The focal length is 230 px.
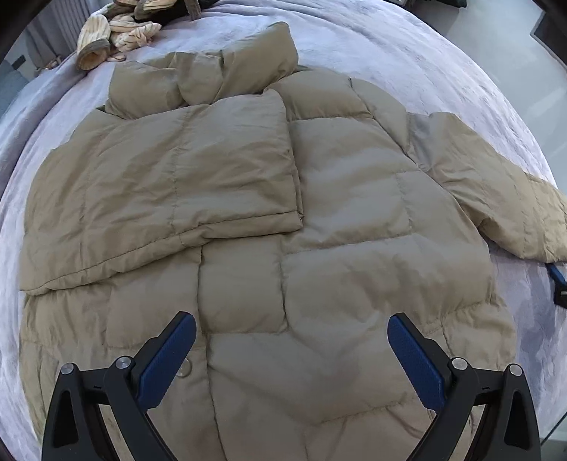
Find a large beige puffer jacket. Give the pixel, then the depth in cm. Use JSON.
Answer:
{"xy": [325, 224], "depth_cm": 15.7}

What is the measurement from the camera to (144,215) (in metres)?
0.15

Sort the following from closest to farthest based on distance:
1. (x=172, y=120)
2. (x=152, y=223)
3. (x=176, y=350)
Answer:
(x=176, y=350)
(x=152, y=223)
(x=172, y=120)

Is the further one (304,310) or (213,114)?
(213,114)

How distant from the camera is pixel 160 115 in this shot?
17.8cm

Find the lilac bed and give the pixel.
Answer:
[418, 48]

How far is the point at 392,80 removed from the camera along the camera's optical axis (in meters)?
0.27

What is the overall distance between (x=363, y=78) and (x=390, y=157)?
17.6 cm

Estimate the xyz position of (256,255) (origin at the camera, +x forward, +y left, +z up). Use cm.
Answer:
(15.1, 1.8, -1.6)

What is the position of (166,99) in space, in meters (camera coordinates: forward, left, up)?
(0.189, 0.121, 0.137)

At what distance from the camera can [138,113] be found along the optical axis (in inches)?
7.32

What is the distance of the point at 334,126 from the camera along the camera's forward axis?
0.19 m

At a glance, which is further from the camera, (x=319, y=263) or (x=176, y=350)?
(x=319, y=263)

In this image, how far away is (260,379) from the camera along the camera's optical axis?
0.375 ft

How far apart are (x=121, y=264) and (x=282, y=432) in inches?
6.41

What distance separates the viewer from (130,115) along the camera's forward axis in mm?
186

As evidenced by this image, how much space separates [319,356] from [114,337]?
0.15 meters

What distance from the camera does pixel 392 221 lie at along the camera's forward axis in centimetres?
15.2

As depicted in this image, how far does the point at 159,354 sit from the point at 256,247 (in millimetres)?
96
